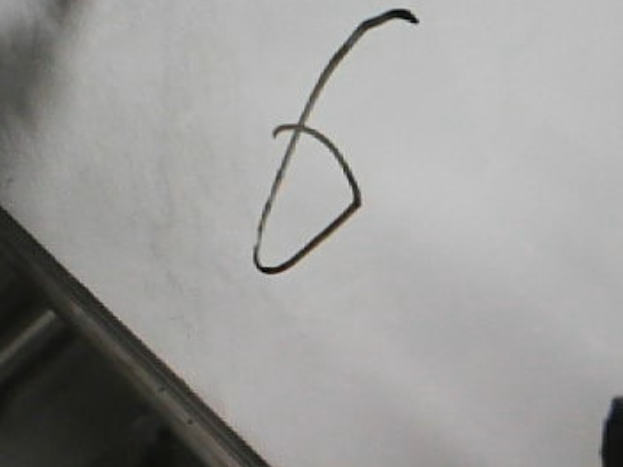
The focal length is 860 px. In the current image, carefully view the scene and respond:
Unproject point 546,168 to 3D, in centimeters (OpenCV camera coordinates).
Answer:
(6.0, -1.7, 21.8)

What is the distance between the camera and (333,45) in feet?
0.858

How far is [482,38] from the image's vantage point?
22.5 centimetres

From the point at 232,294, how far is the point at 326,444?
6.3 centimetres

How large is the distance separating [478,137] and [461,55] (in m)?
0.022

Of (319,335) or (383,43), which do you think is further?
(319,335)

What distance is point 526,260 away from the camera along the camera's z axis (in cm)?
22.6

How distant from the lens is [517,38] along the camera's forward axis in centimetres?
21.8

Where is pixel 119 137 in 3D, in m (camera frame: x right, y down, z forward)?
(-0.074, -0.037, 0.346)

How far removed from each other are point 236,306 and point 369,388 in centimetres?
6.4

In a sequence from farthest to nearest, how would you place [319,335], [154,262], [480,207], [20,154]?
[20,154], [154,262], [319,335], [480,207]

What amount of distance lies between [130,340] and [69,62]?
0.376ft

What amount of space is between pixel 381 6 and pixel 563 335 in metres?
0.105

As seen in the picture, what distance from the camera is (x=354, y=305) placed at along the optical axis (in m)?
0.273

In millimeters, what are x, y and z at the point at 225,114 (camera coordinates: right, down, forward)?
(-29, -41, 300)

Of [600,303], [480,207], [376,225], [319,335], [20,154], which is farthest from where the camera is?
[20,154]

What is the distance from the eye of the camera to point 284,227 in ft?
0.952

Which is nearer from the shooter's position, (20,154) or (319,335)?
(319,335)

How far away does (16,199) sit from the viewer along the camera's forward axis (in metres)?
0.409

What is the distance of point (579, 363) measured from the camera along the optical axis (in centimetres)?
22.0

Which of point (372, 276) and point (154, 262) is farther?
point (154, 262)

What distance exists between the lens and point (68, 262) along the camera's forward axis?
38.8 cm

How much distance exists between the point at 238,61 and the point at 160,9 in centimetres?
4.3
